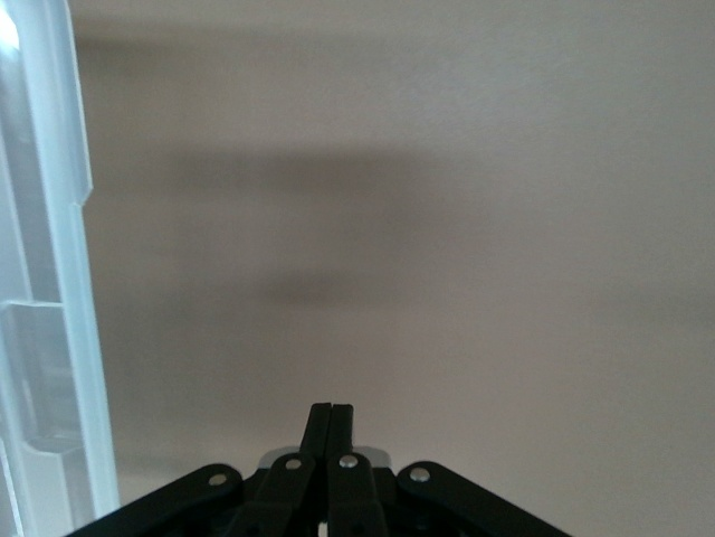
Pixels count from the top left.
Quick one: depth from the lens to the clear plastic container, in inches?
approx. 9 inches
